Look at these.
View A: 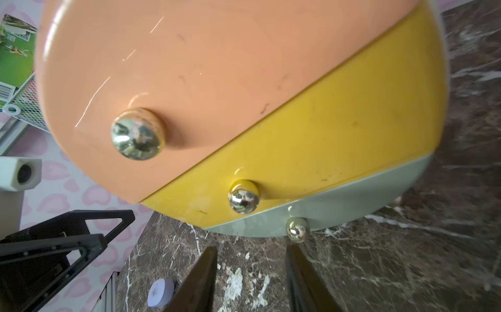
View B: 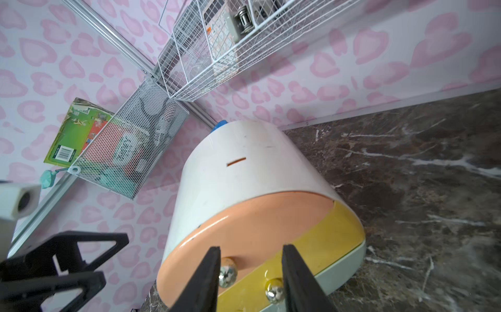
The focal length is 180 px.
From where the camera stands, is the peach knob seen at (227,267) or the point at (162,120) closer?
The peach knob seen at (227,267), I think.

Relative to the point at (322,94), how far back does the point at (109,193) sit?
Looks like 0.156 m.

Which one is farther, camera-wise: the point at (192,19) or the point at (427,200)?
I'd go with the point at (192,19).

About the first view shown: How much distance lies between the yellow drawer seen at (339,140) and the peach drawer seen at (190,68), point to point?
It comes to 0.058 m.

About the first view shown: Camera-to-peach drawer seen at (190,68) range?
Estimated at 0.056 m.

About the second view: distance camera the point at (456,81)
Close to 0.310 m.

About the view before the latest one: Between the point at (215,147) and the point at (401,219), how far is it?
About 0.195 m apart.

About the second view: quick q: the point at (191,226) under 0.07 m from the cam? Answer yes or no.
No

